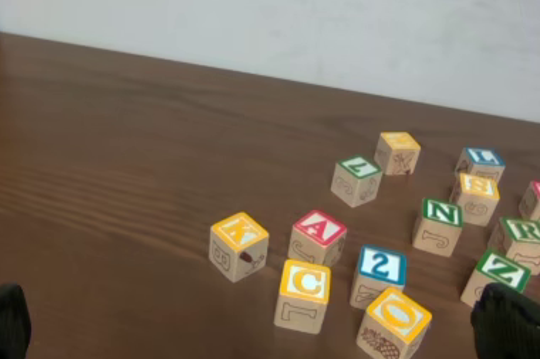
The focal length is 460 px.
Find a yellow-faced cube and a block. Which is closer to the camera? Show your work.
Yellow-faced cube: at (397, 153), depth ≈ 43.3 cm
Block: at (397, 318), depth ≈ 26.5 cm
Compare the depths: 26.5 < 43.3
Closer to the camera: block
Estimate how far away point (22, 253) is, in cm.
32.4
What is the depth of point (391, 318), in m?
0.26
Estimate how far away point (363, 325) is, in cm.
27.4
